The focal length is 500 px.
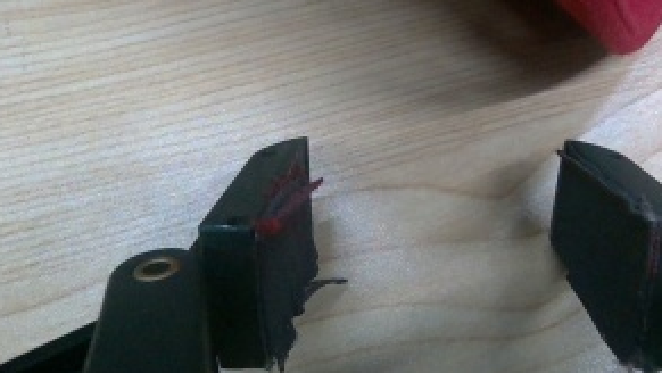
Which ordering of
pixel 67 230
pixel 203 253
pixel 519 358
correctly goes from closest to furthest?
pixel 203 253, pixel 519 358, pixel 67 230

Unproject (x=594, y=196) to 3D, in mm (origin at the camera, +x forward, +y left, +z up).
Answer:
(75, -42, -2)

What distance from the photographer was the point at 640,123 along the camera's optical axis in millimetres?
111

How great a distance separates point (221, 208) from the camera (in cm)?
7.4

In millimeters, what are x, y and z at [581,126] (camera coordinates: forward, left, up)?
(112, -60, 14)

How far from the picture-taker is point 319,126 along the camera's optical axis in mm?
119

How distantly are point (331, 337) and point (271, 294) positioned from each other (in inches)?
1.19

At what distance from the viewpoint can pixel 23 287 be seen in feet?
0.361

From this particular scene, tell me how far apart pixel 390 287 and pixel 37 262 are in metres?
0.074

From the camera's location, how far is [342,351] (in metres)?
0.098

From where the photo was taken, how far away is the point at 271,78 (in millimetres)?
126

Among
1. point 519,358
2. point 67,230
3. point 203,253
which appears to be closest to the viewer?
point 203,253

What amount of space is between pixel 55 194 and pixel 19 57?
0.043 m

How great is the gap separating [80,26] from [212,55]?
38 millimetres

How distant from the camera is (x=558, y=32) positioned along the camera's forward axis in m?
0.123

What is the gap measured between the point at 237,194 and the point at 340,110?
5.0cm

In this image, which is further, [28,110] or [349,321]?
[28,110]

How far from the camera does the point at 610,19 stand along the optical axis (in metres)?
0.090

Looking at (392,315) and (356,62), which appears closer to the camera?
(392,315)

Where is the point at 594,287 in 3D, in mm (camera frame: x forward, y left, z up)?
(76, -43, -16)

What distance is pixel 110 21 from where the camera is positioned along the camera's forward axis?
0.138 metres

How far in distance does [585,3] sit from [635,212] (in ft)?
0.148
